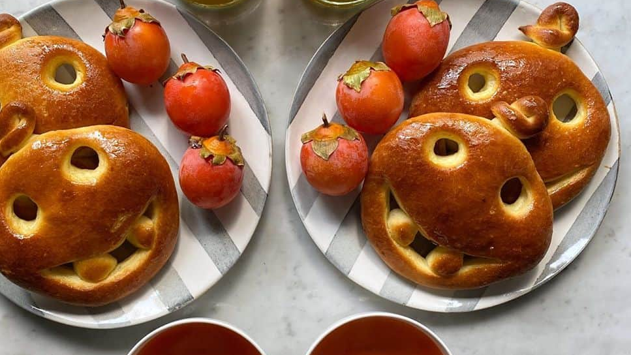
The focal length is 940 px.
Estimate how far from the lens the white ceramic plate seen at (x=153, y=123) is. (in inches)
Approximately 26.6 in.
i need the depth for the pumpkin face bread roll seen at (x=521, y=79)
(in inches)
About 25.2 in.
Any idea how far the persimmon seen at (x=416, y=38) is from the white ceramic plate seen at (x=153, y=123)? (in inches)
I get 7.7 in.
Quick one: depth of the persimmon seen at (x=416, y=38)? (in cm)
63.0 cm.
